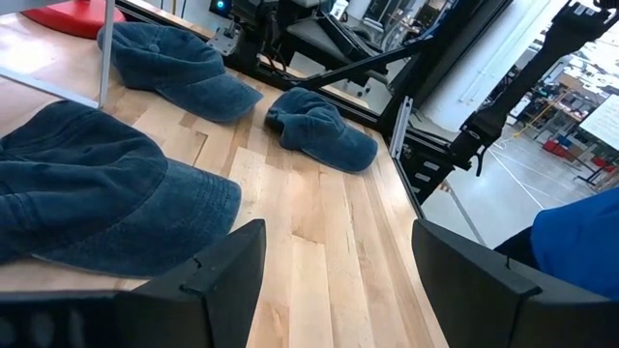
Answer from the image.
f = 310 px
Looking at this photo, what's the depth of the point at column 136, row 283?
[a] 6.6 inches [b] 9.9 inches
[b]

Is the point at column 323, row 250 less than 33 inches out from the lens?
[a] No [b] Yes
[b]

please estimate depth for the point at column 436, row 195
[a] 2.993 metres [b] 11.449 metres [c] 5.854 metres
[a]

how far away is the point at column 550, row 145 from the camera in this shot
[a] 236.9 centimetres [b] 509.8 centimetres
[b]

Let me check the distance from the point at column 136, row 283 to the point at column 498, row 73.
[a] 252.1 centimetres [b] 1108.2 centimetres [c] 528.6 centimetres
[c]

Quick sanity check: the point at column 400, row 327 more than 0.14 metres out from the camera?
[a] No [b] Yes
[b]

